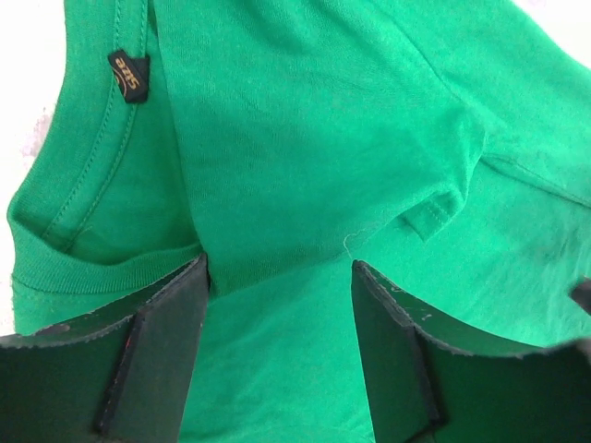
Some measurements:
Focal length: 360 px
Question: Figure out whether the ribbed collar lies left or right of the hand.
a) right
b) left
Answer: b

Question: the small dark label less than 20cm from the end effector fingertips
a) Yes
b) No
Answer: a

